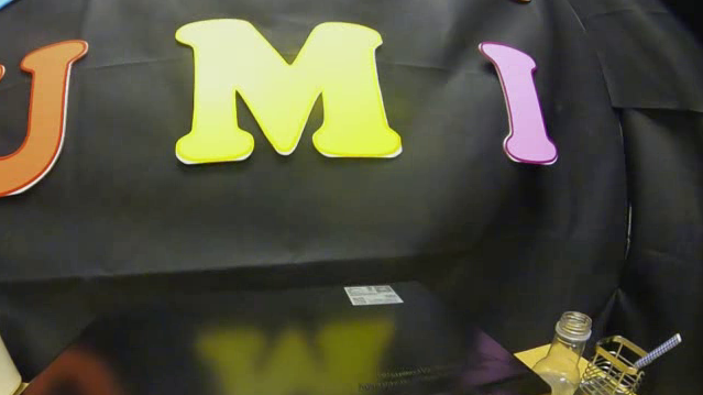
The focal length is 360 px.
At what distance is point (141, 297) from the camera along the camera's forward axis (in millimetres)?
399

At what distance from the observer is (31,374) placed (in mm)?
306

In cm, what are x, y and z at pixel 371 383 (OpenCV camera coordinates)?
(1.5, 10.5, 15.6)

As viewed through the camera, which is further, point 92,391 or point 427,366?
point 427,366

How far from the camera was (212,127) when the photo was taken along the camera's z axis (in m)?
0.471

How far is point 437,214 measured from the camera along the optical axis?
56.2cm

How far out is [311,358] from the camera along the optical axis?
17.9 centimetres

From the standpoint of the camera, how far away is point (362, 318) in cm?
23.9

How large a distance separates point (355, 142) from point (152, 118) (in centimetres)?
30.1

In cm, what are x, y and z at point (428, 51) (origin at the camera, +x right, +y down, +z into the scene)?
(15.5, -31.2, 59.3)

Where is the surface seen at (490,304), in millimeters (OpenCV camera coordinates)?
(269, 206, 598)

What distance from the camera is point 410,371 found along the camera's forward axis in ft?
0.553

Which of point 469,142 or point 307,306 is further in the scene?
point 469,142

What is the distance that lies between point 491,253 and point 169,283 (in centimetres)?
53.3

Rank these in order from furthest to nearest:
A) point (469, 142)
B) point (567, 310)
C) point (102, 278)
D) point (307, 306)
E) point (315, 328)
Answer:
point (567, 310) > point (469, 142) > point (102, 278) > point (307, 306) > point (315, 328)

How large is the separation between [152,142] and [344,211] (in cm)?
30.1

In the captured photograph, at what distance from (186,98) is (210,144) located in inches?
3.65

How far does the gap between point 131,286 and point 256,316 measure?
11.20 inches

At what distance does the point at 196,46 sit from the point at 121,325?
470 millimetres

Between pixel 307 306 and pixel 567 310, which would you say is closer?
pixel 307 306

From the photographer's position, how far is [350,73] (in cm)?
53.8

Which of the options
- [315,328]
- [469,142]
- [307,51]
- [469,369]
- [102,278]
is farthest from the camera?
[469,142]

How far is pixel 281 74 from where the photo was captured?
50.7 cm
